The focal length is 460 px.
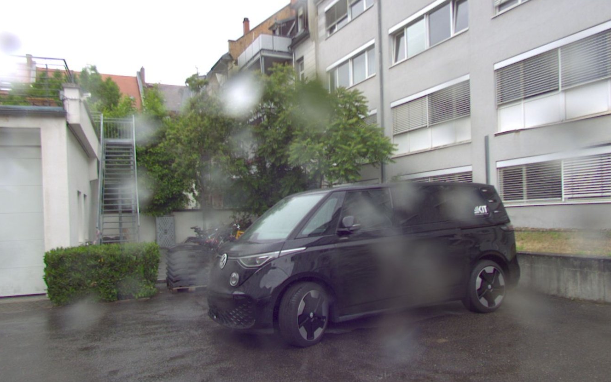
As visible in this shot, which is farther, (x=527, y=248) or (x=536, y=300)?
(x=527, y=248)

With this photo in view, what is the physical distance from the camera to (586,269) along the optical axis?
7169mm

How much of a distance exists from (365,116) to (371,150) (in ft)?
11.8

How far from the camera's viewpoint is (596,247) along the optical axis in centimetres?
803

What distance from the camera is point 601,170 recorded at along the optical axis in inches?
492

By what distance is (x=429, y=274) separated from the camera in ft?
19.9

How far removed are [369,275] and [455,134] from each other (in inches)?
498

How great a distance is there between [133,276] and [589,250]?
7791 millimetres

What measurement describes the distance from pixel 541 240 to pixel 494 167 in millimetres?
5503

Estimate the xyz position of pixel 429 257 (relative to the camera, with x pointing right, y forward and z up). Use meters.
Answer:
(1.59, 6.02, -0.84)

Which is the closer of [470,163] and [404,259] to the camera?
[404,259]

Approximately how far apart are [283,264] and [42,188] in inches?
306

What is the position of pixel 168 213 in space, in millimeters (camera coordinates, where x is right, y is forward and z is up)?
(-6498, 21352, -1030)

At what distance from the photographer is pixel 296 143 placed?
57.0 ft

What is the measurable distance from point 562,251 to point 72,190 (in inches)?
393

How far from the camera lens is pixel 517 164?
1461cm

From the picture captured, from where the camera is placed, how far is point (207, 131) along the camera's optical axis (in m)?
17.4

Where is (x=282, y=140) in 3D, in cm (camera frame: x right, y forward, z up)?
(-91, 1800, 189)

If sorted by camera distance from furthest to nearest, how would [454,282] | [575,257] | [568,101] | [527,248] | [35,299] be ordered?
[568,101]
[35,299]
[527,248]
[575,257]
[454,282]

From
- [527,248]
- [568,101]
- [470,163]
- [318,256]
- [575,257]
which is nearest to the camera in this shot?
[318,256]

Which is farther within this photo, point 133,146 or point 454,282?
point 133,146

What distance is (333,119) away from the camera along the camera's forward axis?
18.3 meters

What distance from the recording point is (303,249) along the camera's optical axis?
5.22m
